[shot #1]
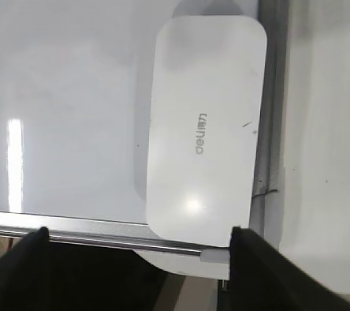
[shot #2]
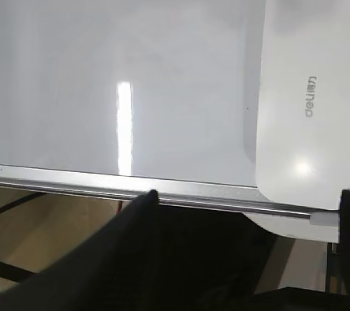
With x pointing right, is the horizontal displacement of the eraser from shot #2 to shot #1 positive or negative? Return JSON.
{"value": "negative"}
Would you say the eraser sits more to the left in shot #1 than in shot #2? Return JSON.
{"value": "yes"}
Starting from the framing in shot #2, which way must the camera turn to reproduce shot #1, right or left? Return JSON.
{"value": "right"}
